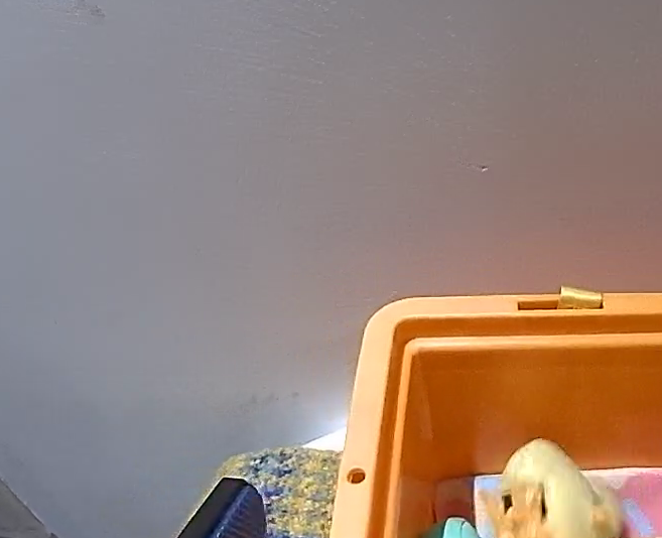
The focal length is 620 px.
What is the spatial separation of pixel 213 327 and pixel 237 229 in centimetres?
8.2

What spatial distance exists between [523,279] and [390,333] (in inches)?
3.73

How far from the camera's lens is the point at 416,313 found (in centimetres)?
27.9

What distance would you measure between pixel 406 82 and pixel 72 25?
0.161 metres

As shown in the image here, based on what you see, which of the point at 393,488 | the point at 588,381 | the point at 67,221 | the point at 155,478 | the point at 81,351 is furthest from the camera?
the point at 155,478

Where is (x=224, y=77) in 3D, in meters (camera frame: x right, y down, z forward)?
(-0.051, -0.086, 0.270)

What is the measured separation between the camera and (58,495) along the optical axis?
0.559 meters

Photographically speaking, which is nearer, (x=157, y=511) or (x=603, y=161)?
(x=603, y=161)

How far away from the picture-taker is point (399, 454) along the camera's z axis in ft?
0.774

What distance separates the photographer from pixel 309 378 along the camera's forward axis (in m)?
0.391

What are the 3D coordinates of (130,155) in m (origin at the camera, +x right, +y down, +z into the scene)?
(-0.103, -0.057, 0.299)

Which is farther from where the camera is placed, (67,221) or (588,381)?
(67,221)

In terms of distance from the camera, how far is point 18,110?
0.945 ft

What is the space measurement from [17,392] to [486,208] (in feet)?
1.258

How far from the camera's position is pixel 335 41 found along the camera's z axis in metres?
0.256

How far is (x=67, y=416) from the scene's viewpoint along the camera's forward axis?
0.461 meters

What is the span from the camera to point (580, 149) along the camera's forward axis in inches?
10.70

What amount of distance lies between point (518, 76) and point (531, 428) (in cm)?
17.7

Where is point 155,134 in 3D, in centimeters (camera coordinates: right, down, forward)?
(-8.8, -6.5, 29.1)

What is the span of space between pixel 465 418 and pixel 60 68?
0.268 metres

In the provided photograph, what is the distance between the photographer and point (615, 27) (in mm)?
234

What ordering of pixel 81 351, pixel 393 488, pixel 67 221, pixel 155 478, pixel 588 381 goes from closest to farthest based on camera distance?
1. pixel 393 488
2. pixel 588 381
3. pixel 67 221
4. pixel 81 351
5. pixel 155 478
